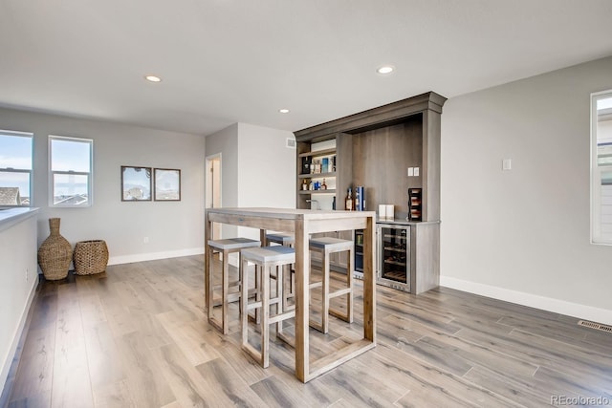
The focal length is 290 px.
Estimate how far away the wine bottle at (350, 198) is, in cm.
477.0
